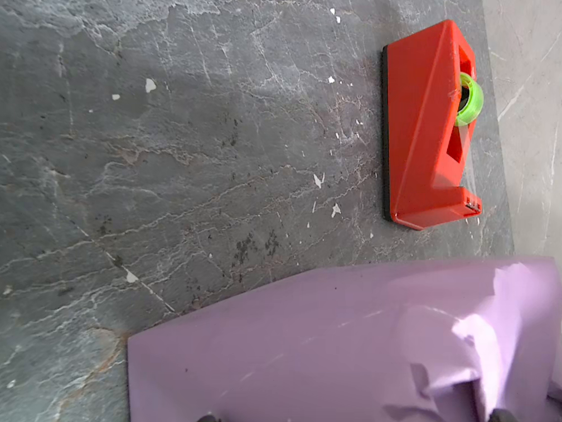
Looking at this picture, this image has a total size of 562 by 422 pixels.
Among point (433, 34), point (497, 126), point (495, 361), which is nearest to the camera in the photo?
point (495, 361)

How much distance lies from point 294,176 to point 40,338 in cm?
14.2

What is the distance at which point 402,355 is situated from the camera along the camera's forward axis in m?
0.076

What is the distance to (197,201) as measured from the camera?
7.41 inches

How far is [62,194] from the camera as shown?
6.01 inches

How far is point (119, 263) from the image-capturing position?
0.162 metres

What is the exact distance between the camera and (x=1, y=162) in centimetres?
14.3

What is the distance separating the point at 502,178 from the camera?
1.954 ft

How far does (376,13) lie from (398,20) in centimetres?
4.2

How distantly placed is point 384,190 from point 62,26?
0.229m

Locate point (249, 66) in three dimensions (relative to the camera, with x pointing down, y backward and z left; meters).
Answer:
(-0.076, -0.222, 0.015)

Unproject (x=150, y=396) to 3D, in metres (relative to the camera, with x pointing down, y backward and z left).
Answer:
(0.061, -0.141, 0.044)

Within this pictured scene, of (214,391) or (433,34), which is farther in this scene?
(433,34)

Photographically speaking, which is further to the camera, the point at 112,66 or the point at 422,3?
the point at 422,3

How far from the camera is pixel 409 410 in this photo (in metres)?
0.069

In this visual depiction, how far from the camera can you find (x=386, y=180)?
31.2 cm

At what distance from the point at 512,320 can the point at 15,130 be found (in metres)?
0.170

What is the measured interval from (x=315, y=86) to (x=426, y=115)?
0.096 meters

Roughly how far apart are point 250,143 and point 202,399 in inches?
5.36

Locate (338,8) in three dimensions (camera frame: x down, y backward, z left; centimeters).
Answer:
(-14.7, -29.3, -4.7)

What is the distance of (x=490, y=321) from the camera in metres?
0.086

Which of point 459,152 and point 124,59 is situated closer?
point 124,59

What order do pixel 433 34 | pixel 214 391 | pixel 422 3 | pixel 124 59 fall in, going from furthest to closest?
pixel 422 3
pixel 433 34
pixel 124 59
pixel 214 391
